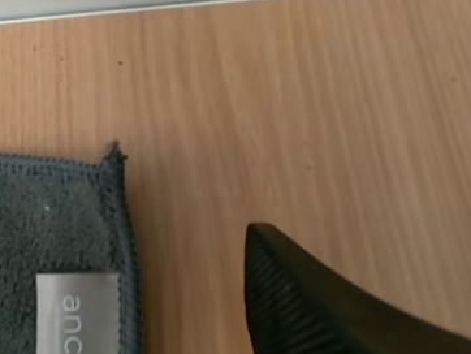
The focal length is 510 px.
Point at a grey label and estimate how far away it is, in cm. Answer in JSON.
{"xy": [80, 332], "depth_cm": 14.2}
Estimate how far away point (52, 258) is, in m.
0.151
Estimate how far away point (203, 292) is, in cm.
14.4
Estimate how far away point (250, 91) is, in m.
0.157
